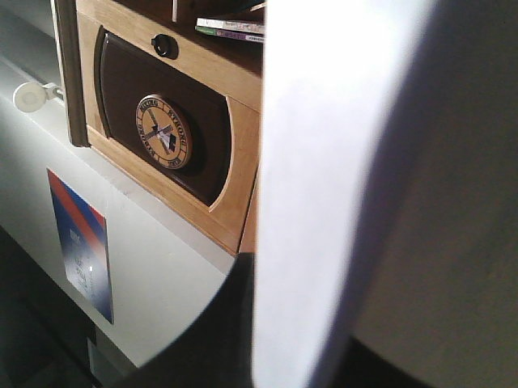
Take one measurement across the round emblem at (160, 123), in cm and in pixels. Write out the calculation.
Physical size ≈ 16.9 cm
Edge pixels: (148, 95), (179, 167)
Size in the image = sqrt((179 - 148)^2 + (167 - 95)^2) = 78 px
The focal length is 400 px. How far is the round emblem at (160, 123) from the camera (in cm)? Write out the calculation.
Depth = focal length * physical size / size in the image = 400 * 16.9 / 78 = 86.7 cm
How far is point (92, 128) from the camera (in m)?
1.119
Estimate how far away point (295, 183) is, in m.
0.056
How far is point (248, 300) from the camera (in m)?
0.088
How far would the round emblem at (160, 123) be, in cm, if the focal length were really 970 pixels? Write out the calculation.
Depth = focal length * physical size / size in the image = 970 * 16.9 / 78 = 210.2 cm
